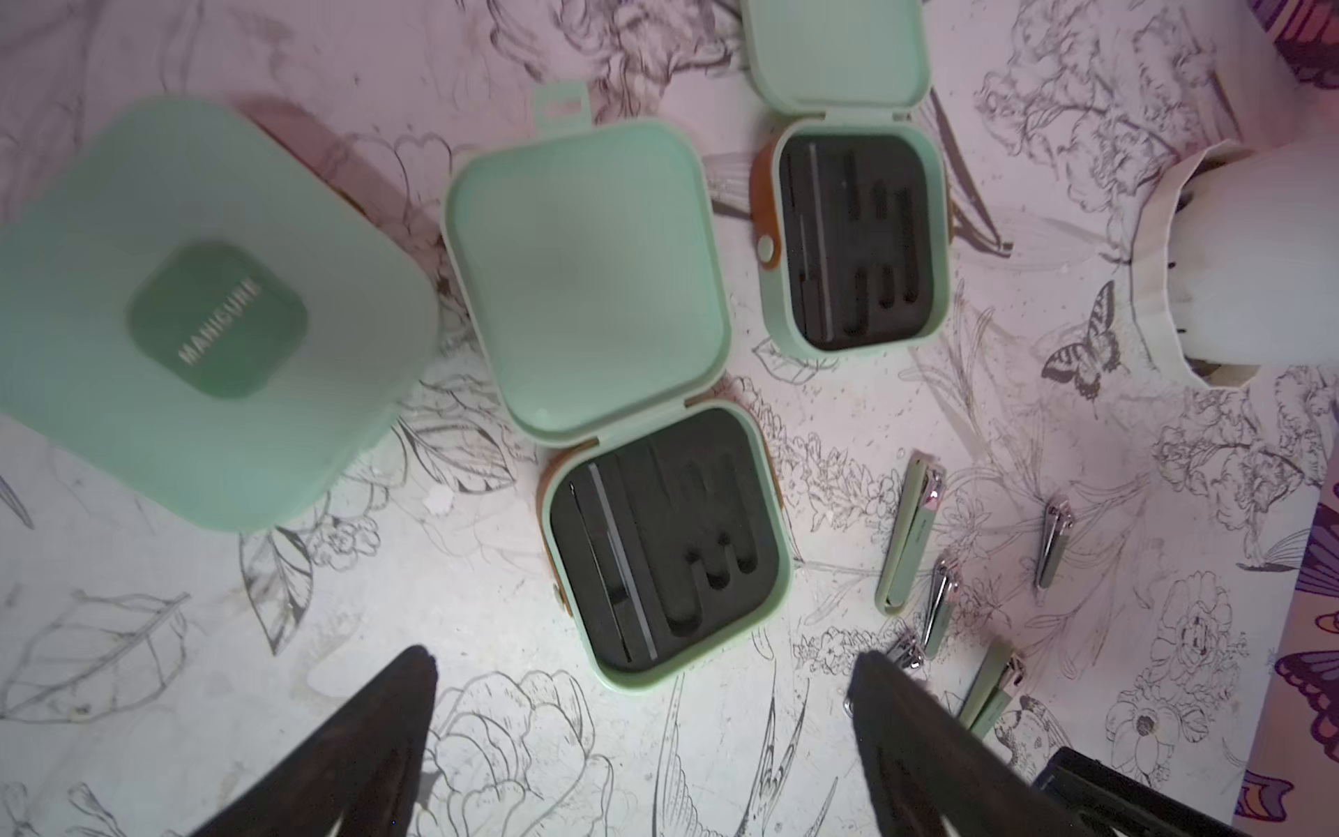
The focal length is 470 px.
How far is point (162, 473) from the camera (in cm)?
14.2
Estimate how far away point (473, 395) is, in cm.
19.5
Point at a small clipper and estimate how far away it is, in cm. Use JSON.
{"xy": [923, 489], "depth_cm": 27.3}
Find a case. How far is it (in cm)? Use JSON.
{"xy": [574, 216], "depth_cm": 18.3}
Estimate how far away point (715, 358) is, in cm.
21.3
